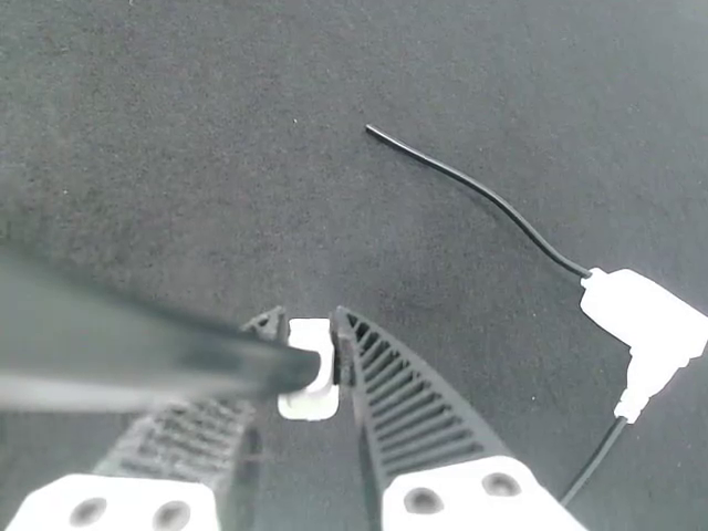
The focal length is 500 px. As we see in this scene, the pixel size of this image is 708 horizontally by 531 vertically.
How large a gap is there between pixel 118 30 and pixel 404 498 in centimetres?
24.8

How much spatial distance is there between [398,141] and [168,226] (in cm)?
11.6

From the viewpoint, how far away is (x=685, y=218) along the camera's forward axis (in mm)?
268

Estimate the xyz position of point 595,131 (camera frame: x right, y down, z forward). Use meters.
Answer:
(0.135, -0.069, 0.276)

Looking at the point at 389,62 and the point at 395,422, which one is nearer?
the point at 395,422

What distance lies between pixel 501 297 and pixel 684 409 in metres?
0.100

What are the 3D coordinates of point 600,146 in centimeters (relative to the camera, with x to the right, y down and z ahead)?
(13.6, -6.0, 27.3)

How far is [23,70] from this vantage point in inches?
8.82

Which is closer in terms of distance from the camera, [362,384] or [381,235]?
[362,384]

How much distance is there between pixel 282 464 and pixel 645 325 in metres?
0.170

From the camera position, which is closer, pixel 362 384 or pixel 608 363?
pixel 362 384

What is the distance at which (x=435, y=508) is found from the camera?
0.249ft

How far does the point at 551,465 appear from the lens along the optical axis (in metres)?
0.212

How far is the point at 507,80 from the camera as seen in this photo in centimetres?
27.5

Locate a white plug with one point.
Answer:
(311,396)

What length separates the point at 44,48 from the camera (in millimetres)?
229

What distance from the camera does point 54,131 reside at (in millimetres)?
217

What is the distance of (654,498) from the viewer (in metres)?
0.217
